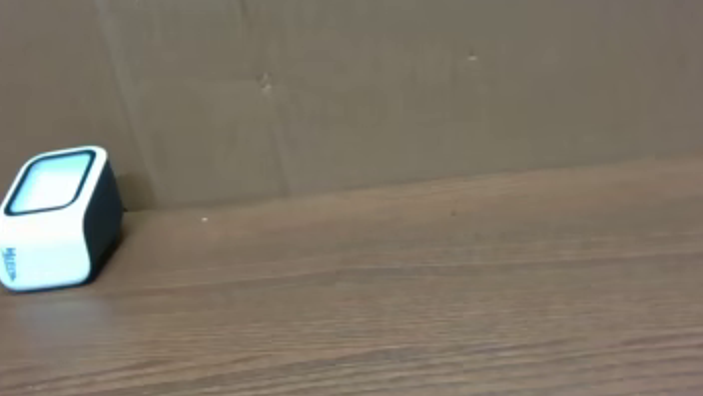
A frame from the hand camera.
How far back from the lens is pixel column 40, row 99? Tell me briefly.
0.663m, roughly.
I need the actual distance from pixel column 548, row 251 to pixel column 48, row 133, not the on-screen one. Tell me briefly.
Roughly 0.517m in a straight line.
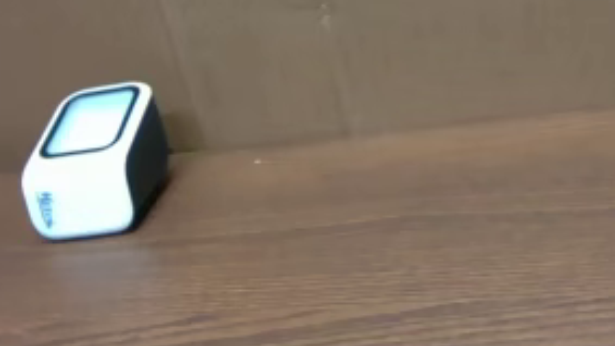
How far back from the lens is pixel column 448, row 229? Tell me briefly.
0.478m, roughly.
I need the actual distance from pixel column 448, row 229 to pixel column 40, row 164, not the on-screen one. Tell me briefly.
Roughly 0.333m in a straight line.
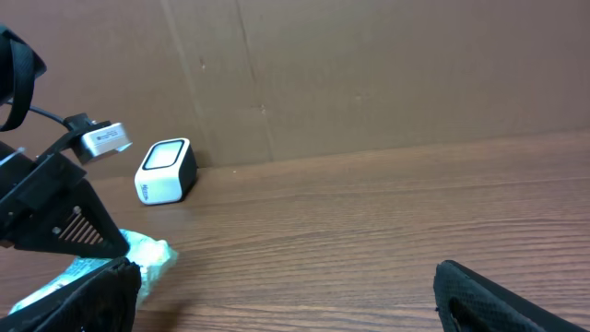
How far back from the lens is pixel column 295, row 20? Tell me briefly.
0.539m, roughly.
I need the actual distance from pixel column 180, row 311 to pixel column 57, row 71, not the on-screen one. Tell me briefly.
Roughly 0.649m in a straight line.
